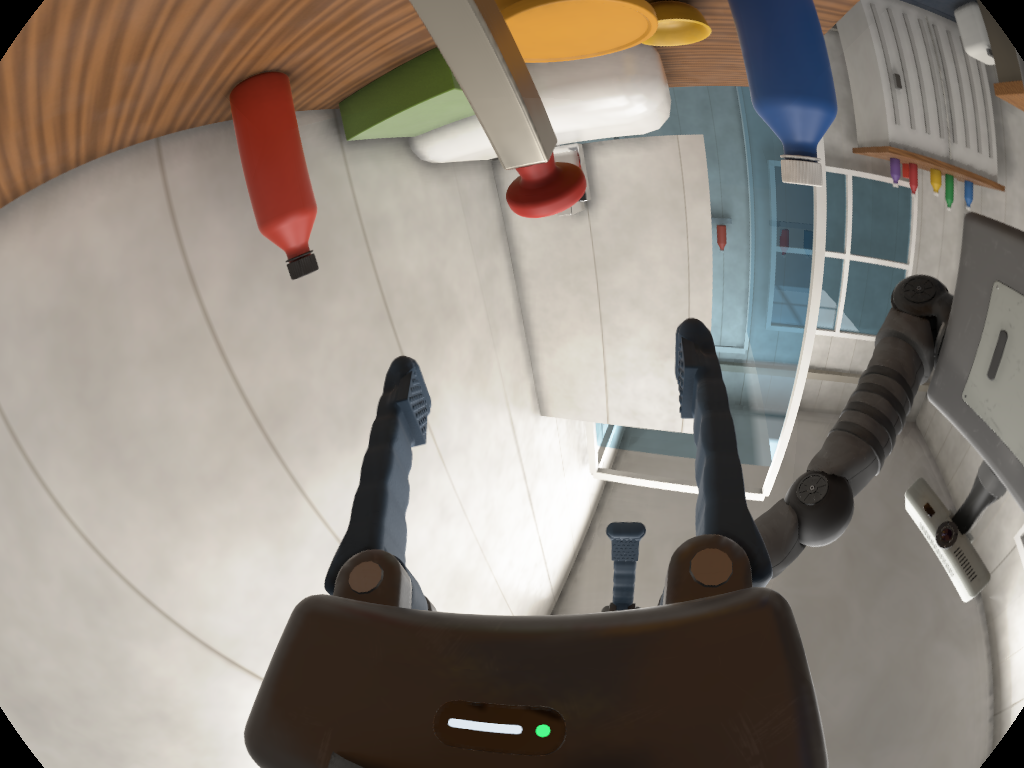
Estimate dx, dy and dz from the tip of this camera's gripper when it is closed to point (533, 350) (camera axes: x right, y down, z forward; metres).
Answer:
(0.038, -0.077, 0.760)

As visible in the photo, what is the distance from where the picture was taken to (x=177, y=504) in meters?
0.250

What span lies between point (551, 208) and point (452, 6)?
87 millimetres

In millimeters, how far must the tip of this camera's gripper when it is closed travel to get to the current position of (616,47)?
259

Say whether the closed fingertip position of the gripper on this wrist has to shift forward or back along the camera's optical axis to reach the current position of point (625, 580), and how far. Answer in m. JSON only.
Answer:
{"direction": "forward", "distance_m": 0.135}

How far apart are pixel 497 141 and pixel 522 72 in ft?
0.097

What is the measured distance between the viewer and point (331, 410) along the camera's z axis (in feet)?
1.439

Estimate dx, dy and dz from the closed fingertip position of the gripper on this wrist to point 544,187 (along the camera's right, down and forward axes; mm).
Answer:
(-4, -70, -43)

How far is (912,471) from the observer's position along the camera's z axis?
1.248 m

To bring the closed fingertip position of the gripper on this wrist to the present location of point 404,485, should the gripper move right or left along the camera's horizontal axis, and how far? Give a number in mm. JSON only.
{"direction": "left", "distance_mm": 56}

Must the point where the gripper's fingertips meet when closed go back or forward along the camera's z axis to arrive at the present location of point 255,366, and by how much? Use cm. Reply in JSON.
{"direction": "forward", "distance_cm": 16.1}

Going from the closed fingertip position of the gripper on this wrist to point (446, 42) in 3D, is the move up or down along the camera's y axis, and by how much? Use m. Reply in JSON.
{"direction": "up", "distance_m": 0.103}

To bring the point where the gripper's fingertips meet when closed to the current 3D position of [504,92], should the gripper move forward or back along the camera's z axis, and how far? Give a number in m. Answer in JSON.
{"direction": "back", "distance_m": 0.079}

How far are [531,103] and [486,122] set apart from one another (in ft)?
0.059

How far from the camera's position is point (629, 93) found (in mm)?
332

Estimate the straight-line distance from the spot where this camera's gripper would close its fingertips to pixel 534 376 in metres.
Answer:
0.805

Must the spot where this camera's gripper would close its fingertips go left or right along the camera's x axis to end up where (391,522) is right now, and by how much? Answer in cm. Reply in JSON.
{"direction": "left", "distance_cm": 5.3}

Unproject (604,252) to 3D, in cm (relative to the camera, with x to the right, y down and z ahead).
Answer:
(19.4, -27.6, 71.6)

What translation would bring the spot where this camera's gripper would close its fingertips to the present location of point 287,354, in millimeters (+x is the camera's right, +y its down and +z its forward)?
(-282, -25, 198)

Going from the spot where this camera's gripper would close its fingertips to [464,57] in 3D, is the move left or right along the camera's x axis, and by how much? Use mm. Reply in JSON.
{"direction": "left", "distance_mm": 33}
